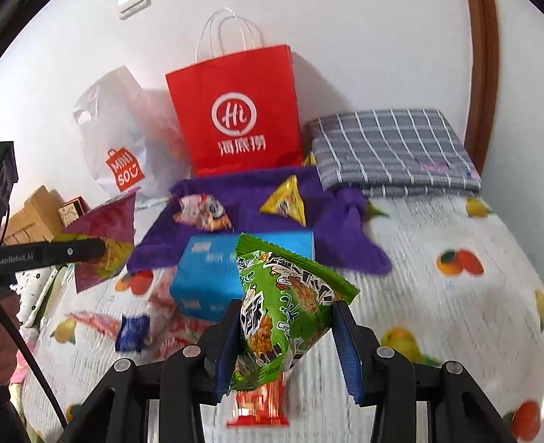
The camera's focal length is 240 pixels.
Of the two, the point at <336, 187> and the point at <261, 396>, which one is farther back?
point at <336, 187>
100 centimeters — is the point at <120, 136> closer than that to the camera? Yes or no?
Yes.
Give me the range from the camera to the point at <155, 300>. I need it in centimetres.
26.7
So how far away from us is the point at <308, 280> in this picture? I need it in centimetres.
10.9
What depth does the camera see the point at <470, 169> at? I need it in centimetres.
35.9
